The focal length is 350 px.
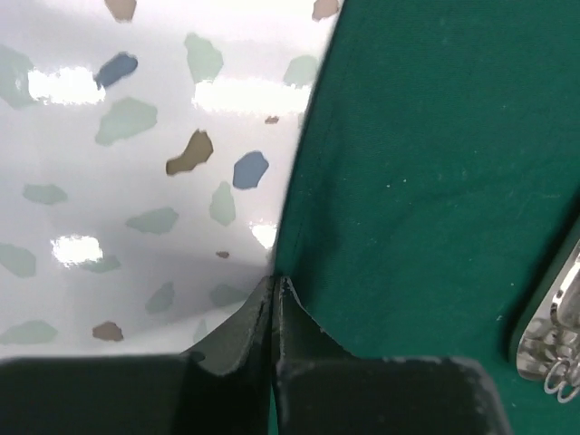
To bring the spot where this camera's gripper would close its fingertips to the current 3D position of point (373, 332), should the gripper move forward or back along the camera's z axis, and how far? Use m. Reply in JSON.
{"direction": "forward", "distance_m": 0.030}

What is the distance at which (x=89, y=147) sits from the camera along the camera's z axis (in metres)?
0.112

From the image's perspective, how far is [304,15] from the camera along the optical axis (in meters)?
0.121

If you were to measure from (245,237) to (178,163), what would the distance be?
0.125ft

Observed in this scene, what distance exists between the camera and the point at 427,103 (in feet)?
0.479

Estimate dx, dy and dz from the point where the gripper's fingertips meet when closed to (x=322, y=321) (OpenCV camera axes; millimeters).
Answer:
(20, 22, 15)

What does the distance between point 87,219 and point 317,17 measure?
10.5cm

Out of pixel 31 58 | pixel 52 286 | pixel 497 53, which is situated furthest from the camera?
pixel 497 53

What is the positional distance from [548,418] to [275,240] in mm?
276

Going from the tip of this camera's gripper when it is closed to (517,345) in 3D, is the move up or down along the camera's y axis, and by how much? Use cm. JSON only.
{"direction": "down", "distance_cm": 5.2}

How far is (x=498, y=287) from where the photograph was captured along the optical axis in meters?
0.200

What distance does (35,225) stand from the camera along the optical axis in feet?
0.372

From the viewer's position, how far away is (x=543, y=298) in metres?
0.206

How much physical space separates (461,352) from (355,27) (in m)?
0.185

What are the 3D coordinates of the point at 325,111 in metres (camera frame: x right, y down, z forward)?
(0.011, -0.041, 0.133)

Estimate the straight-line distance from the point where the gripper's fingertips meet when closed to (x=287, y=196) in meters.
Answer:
0.035

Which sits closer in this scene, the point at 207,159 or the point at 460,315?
the point at 207,159

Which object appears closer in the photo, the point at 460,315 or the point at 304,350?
the point at 304,350

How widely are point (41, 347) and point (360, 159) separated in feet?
0.456

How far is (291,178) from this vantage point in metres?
0.138

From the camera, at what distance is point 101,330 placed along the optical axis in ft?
0.433

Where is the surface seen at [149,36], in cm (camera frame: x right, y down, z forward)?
(-4.5, -5.7, 10.8)

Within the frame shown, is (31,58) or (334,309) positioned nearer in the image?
(31,58)

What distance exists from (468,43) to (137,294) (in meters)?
0.165

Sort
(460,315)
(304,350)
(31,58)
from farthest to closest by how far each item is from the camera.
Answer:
(460,315)
(31,58)
(304,350)

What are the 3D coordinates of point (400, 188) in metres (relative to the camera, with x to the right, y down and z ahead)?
(0.046, -0.014, 0.155)

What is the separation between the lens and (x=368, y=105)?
13.8 centimetres
